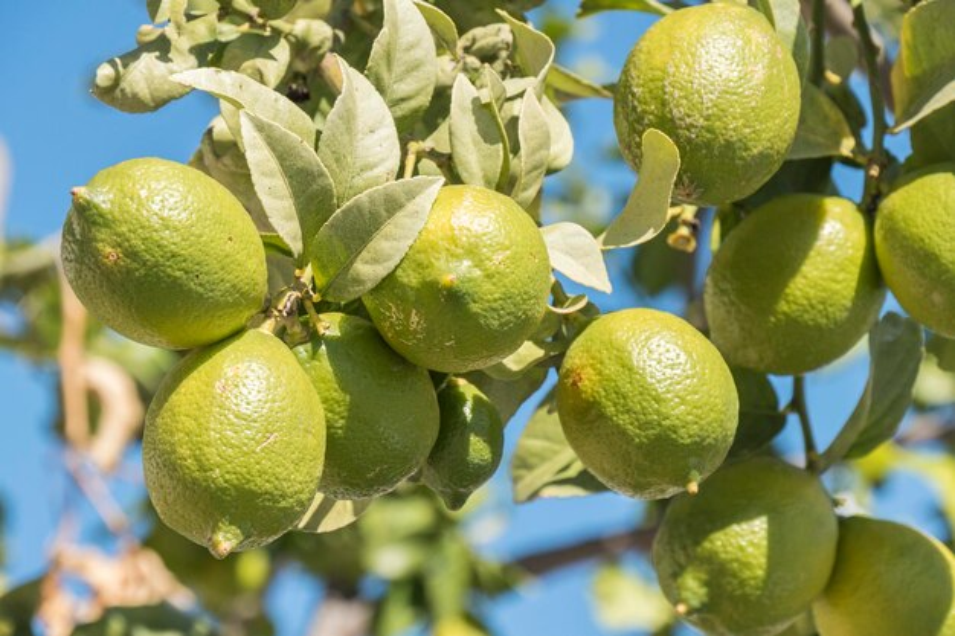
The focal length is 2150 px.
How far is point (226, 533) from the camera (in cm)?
60.4
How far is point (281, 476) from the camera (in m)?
0.606
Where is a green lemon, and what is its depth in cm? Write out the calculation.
Location: (234, 443)
Opposite edges: (215, 555), (255, 330)
Size in pixels = √((255 - 215)² + (555 - 330)²) = 229 px
True size ≈ 6.5 cm
Distance from the camera = focal length · true size / size in pixels = 2150 · 6.5 / 229 = 61.0 cm
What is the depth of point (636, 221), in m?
0.668
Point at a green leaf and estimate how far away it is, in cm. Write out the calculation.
Location: (881, 389)
Opposite edges: (829, 465), (911, 319)
Size in pixels = √((911 - 829)² + (465 - 319)²) = 167 px
True size ≈ 6.3 cm
Distance from the camera = focal length · true size / size in pixels = 2150 · 6.3 / 167 = 81.1 cm
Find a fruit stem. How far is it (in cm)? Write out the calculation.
Location: (804, 423)
Opposite edges: (794, 375), (815, 472)
Size in pixels = √((815 - 794)² + (472 - 375)²) = 99 px
True size ≈ 3.7 cm
Distance from the camera = focal length · true size / size in pixels = 2150 · 3.7 / 99 = 80.4 cm
